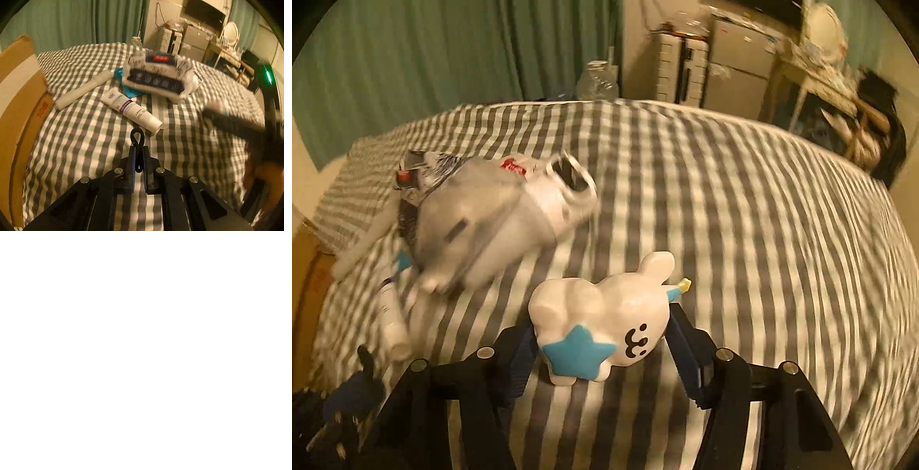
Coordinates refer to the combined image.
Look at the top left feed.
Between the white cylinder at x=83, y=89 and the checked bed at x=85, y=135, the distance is 9.4 centimetres.
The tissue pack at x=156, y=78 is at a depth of 16.4 centimetres.
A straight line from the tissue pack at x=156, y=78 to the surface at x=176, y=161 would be 12.8 centimetres long.
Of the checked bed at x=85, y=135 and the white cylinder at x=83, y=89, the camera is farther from the white cylinder.
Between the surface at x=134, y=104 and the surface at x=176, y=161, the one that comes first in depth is the surface at x=176, y=161.
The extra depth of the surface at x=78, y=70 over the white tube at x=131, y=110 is 5.9 centimetres.
